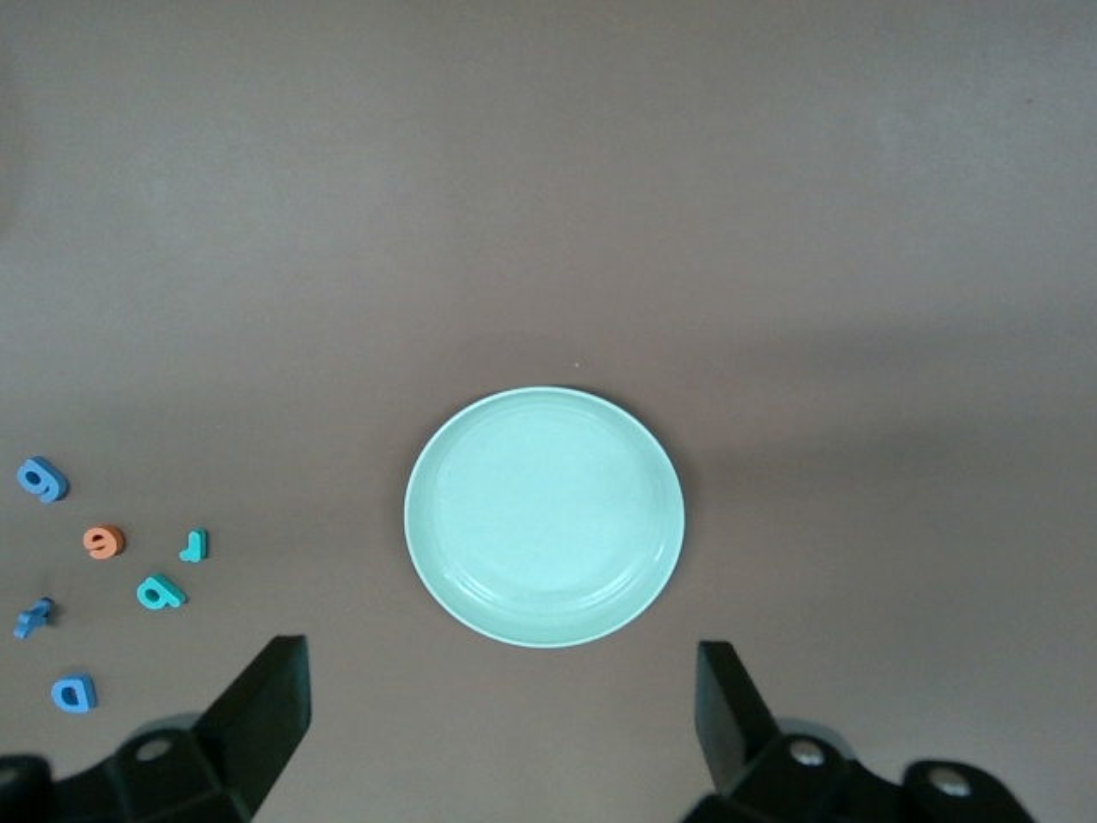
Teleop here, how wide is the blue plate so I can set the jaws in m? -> ~0.202 m
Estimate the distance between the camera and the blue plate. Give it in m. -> ~0.491 m
